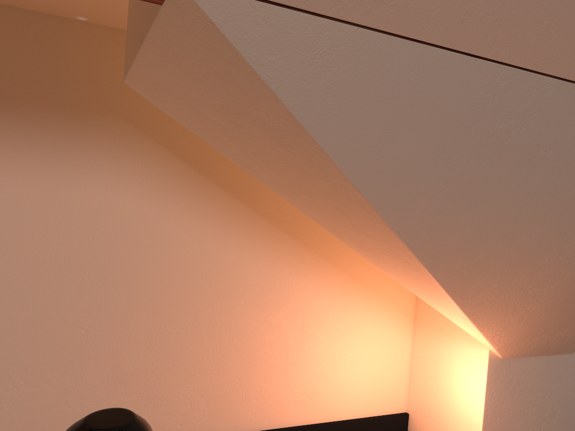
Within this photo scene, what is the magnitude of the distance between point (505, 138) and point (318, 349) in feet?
5.11

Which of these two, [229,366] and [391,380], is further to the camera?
[391,380]

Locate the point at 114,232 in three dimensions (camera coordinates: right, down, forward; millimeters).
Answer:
(-738, -12, 2128)

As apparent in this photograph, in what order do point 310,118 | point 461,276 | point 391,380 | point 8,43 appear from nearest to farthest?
point 310,118
point 461,276
point 8,43
point 391,380

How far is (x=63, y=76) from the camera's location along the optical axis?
6.65ft

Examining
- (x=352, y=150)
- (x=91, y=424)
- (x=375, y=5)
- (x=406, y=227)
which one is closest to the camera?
(x=91, y=424)

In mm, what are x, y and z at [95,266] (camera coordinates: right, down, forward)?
(-811, 133, 2105)

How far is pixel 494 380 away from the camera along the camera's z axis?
238 centimetres

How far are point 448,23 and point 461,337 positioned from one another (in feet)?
5.94

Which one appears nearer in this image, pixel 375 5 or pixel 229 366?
pixel 375 5

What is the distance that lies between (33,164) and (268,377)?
1446mm

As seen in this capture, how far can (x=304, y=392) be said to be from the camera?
2589mm

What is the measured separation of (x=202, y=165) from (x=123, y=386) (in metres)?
1.05

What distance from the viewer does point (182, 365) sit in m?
2.30

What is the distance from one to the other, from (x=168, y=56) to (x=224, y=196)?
1140 millimetres

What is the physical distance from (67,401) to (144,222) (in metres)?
0.82

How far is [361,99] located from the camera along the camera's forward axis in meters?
1.16

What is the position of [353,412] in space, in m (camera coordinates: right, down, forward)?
(0.36, 0.97, 2.73)

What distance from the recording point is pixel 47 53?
2004 millimetres

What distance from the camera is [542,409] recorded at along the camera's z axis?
2534mm

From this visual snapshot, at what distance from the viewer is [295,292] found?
2.51m

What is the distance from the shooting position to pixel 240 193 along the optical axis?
2.35 meters
